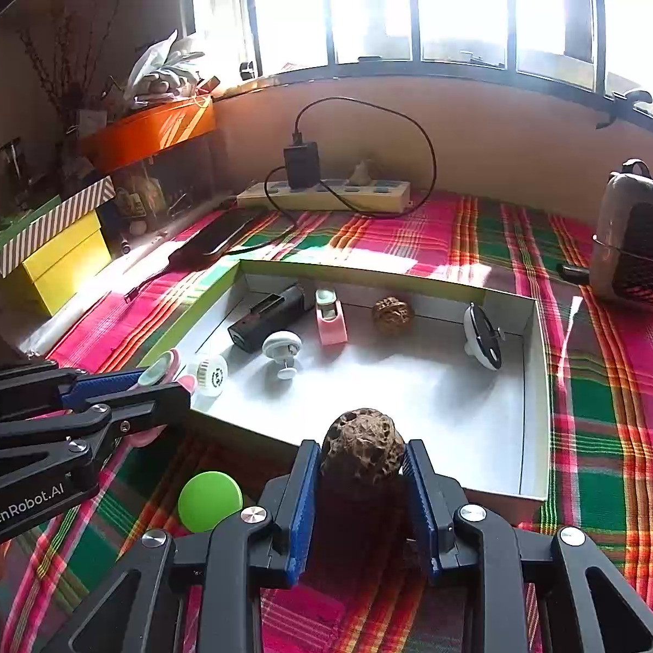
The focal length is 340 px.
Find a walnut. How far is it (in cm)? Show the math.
Position in the image: (392, 316)
Edge pixels: (374, 323), (411, 306)
Apparent span = √((411 − 374)² + (323 − 306)²) = 41 px
Real span ≈ 2.8 cm
Distance = focal length × real span / apparent span = 340 × 2.8 / 41 = 23.2 cm
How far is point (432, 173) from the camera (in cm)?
46.1
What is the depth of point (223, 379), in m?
0.211
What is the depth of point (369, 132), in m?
0.442
